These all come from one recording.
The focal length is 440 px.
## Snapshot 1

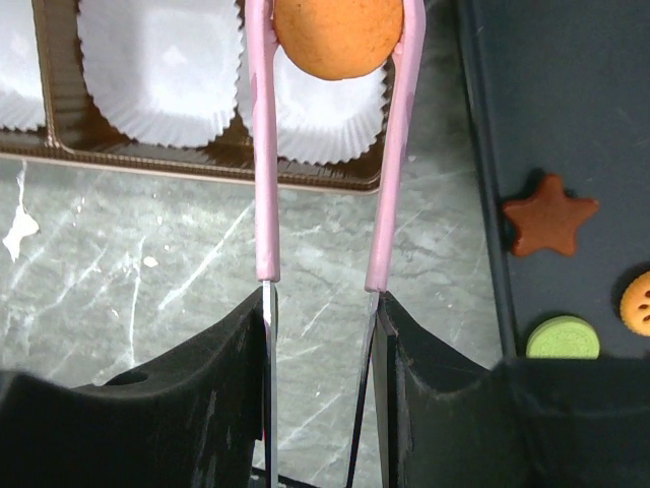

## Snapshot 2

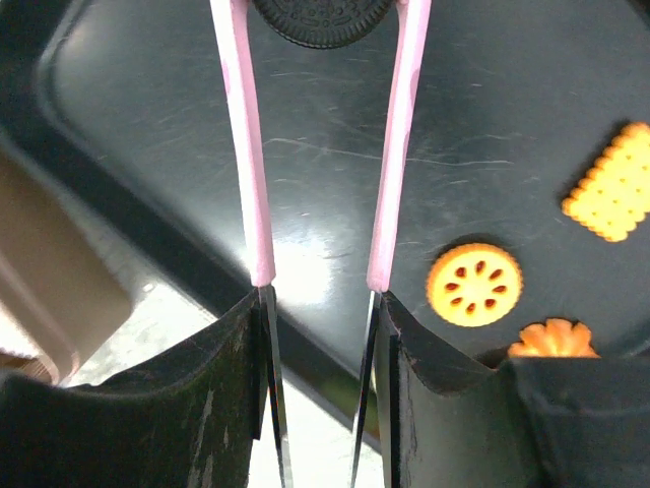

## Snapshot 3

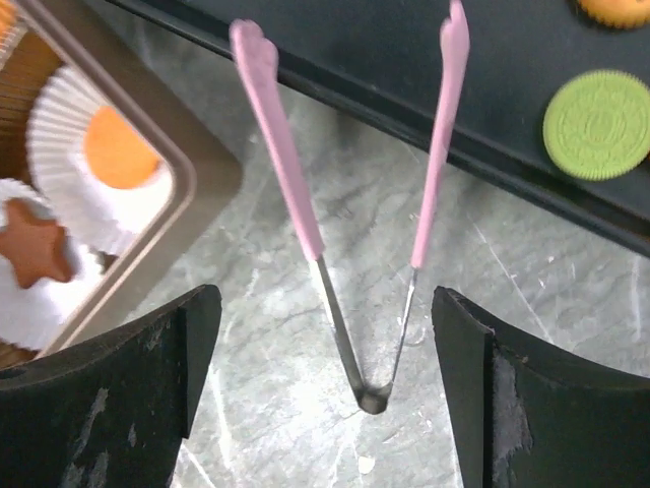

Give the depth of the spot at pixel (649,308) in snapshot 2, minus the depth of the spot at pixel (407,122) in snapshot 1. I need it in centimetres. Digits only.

9.0

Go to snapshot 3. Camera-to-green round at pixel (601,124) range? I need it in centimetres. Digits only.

17.6

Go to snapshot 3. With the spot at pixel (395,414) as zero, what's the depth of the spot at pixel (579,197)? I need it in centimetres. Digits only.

-5.0

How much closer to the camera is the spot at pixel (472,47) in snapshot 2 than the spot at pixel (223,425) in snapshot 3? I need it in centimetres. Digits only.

7.2

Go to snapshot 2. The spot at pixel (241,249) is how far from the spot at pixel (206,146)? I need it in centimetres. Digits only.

5.4

